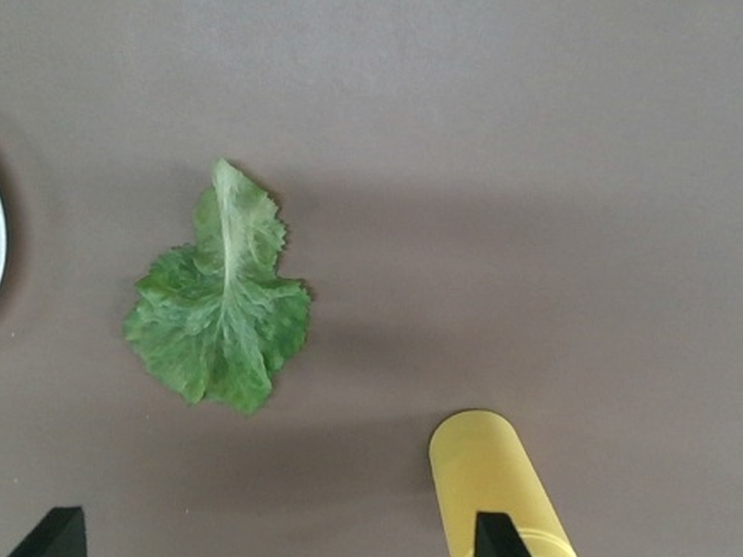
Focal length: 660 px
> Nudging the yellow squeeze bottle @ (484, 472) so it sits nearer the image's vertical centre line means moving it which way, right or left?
left
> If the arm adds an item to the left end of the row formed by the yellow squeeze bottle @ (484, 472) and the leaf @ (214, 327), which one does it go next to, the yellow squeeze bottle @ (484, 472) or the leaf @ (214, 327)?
the leaf
